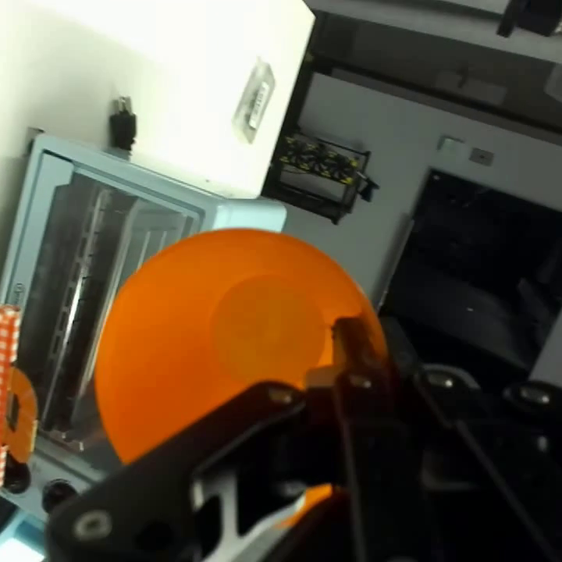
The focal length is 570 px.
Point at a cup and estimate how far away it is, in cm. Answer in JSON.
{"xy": [194, 328], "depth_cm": 18.2}
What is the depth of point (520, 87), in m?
3.79
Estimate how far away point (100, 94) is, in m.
0.57
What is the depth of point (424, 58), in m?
3.92
